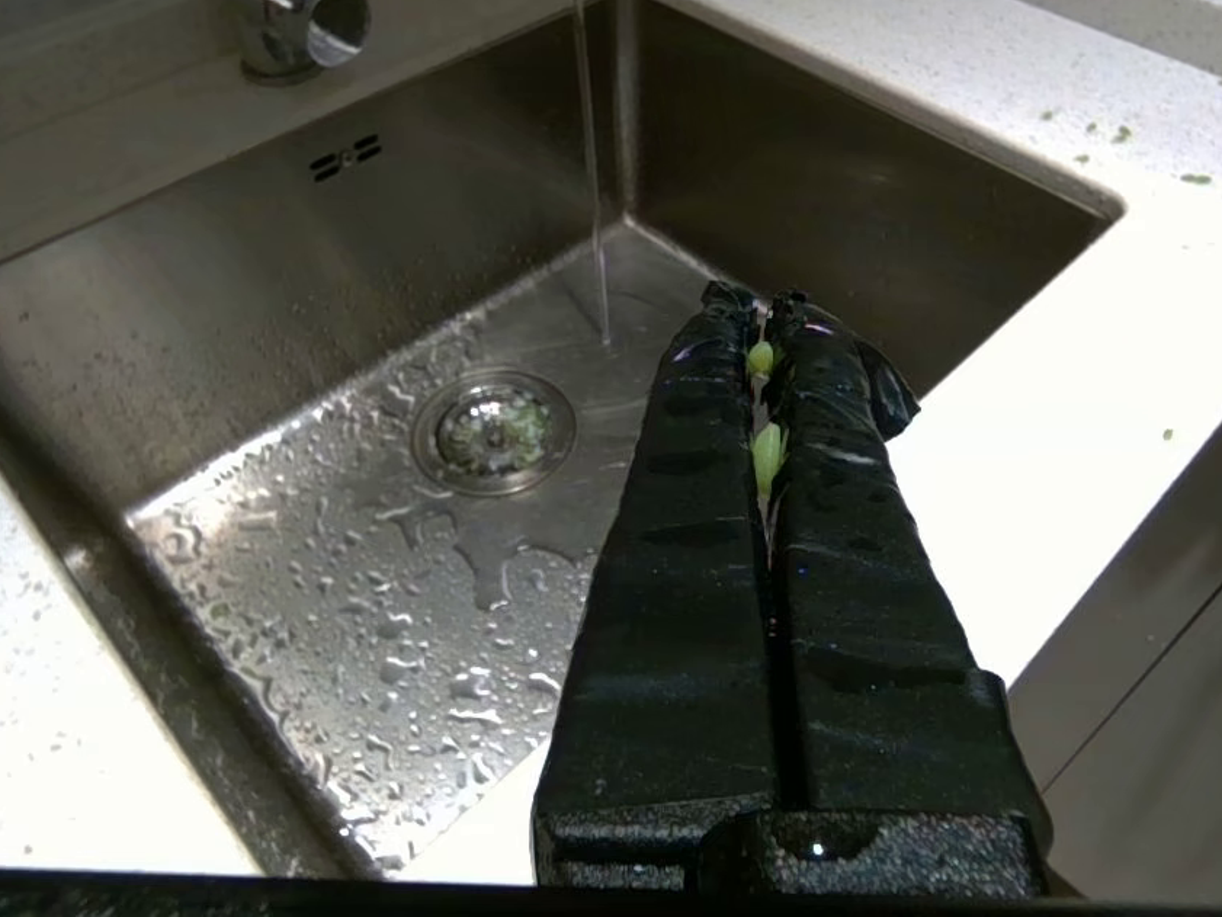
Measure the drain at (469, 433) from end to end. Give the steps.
Physical size ≈ 11.3 cm
Edges: (413, 433), (574, 433)
Size in pixels = 574 - 413 = 161 px
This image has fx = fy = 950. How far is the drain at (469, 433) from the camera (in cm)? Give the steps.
Distance from the camera = focal length × physical size / size in pixels = 950 × 11.3 / 161 = 66.7 cm
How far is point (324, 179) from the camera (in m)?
0.590
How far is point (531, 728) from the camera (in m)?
0.534
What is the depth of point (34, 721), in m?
0.314
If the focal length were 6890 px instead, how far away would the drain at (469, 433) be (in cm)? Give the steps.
Distance from the camera = focal length × physical size / size in pixels = 6890 × 11.3 / 161 = 483.6 cm
